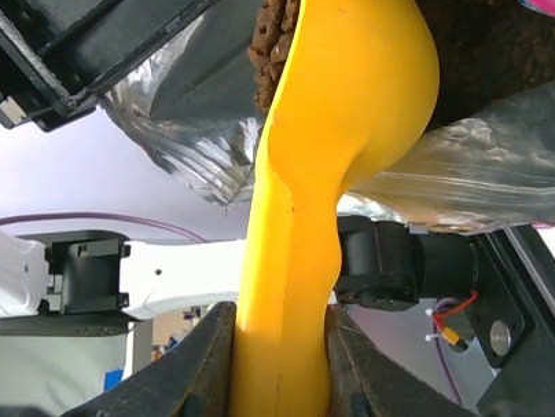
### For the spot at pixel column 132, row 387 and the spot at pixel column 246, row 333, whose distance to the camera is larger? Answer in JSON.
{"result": "spot at pixel column 246, row 333"}

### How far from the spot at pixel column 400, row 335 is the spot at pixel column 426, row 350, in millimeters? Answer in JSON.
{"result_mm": 65}

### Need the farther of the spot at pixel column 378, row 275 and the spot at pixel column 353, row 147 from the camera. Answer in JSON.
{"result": "spot at pixel column 378, row 275"}

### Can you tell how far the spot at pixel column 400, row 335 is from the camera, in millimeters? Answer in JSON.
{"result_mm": 672}

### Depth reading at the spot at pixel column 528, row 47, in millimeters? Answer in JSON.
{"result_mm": 184}

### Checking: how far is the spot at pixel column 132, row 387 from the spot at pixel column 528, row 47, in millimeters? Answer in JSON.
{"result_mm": 169}

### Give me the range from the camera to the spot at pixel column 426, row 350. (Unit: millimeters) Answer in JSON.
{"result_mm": 610}

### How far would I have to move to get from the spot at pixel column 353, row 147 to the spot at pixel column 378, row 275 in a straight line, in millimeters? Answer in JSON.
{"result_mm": 329}

